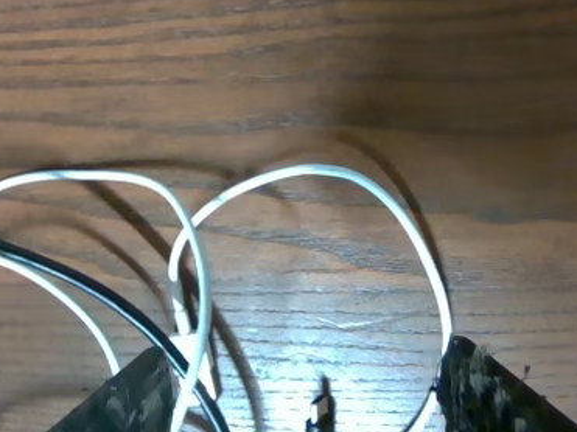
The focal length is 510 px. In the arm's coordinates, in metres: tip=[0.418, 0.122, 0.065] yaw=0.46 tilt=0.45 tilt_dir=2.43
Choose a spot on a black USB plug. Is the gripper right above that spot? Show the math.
Black USB plug: pixel (321, 409)
Where the gripper would land: (335, 314)
Gap right in the image ~ -0.003 m
Gap up in the image ~ -0.032 m
Image right, in the arm's axes = (cos(yaw), sin(yaw)) = (cos(0.46), sin(0.46)) = (0.896, 0.444)
Image up, in the arm's axes = (-sin(yaw), cos(yaw)) = (-0.444, 0.896)
Move = gap right * image right + gap up * image up = -0.003 * (0.896, 0.444) + (-0.032) * (-0.444, 0.896) = (0.012, -0.030) m
Target = tip + move = (0.418, 0.122) + (0.012, -0.030) = (0.430, 0.092) m
Distance to move = sqrt(0.012**2 + (-0.030)**2) = 0.032 m
Lined up (within 0.02 m)? 0.032 >= 0.02, so no
